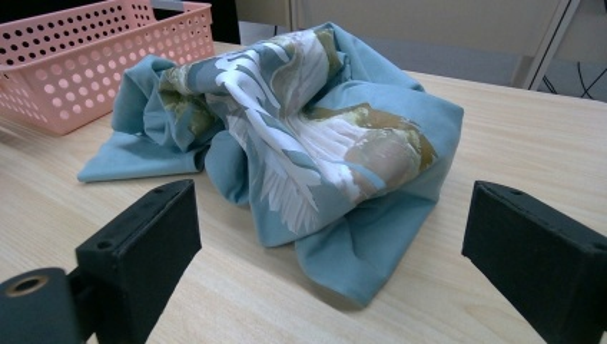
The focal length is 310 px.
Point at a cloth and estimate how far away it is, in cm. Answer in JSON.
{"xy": [331, 146], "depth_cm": 19.8}
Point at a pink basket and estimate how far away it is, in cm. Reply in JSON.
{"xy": [80, 49], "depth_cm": 34.0}
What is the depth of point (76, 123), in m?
0.364
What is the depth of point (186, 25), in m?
0.454
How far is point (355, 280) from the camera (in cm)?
18.8
